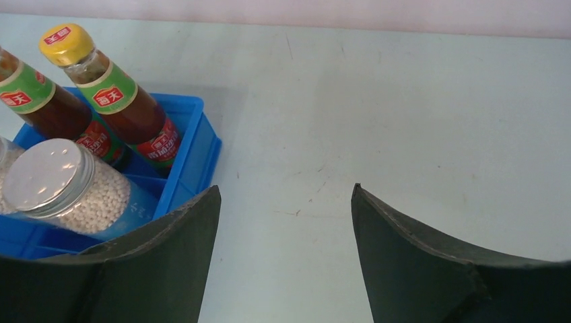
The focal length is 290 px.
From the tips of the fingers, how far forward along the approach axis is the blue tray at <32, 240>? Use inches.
about 1.9 inches
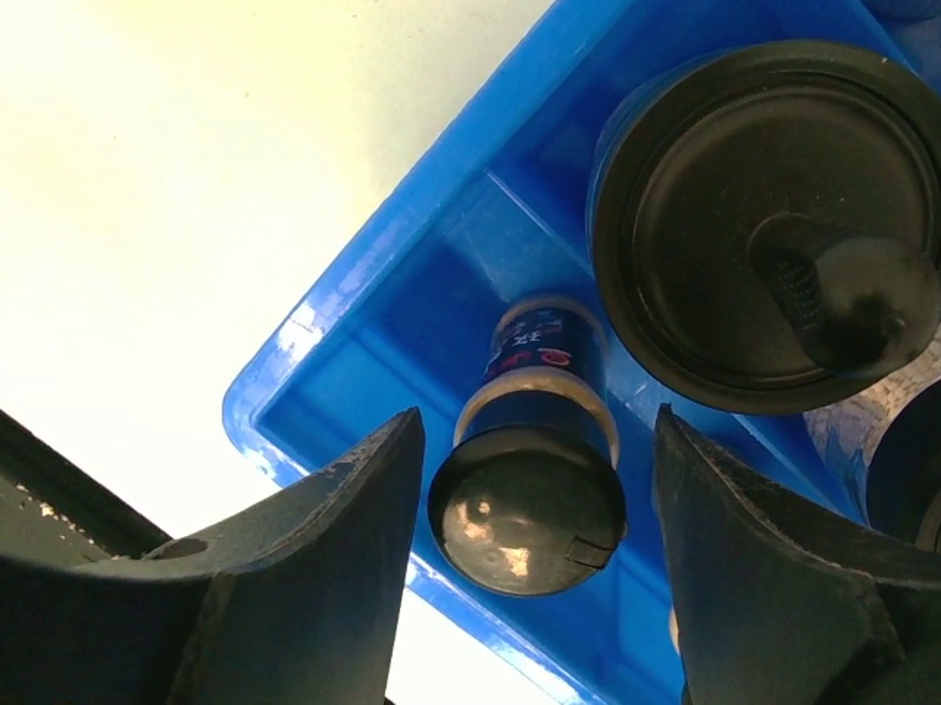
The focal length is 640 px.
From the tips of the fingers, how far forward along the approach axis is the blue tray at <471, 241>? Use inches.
about 3.3 inches
